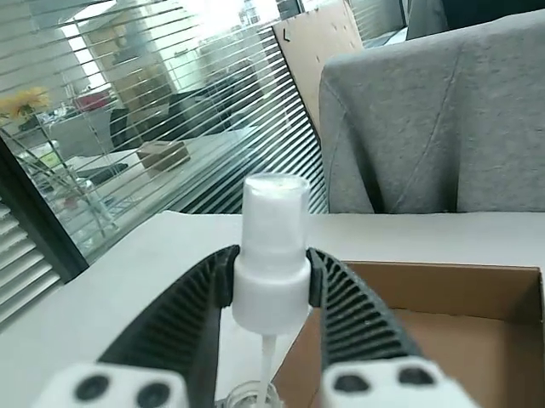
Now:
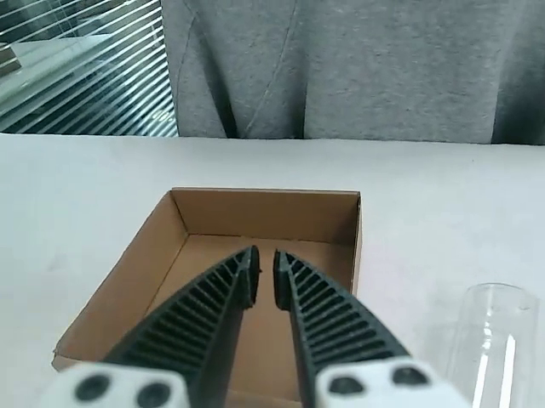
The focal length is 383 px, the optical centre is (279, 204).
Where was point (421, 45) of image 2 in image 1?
out of view
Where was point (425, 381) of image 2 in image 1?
on the gripper
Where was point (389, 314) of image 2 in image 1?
out of view
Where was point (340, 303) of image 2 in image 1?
on the gripper
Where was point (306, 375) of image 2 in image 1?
on the gripper
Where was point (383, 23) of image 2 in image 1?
[542, 101]
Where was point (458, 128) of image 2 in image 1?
out of view
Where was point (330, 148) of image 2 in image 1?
[488, 222]
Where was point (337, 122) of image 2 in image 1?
[494, 196]
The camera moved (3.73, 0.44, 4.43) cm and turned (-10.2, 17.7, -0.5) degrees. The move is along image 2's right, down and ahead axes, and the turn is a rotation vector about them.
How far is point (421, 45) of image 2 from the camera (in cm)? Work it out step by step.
In image 1: out of view, so can't triangulate
Depth by eye ≈ 39.2 cm
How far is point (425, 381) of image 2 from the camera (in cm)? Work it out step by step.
In image 1: it moves with the camera, so can't triangulate
Depth by eye ≈ 7.5 cm
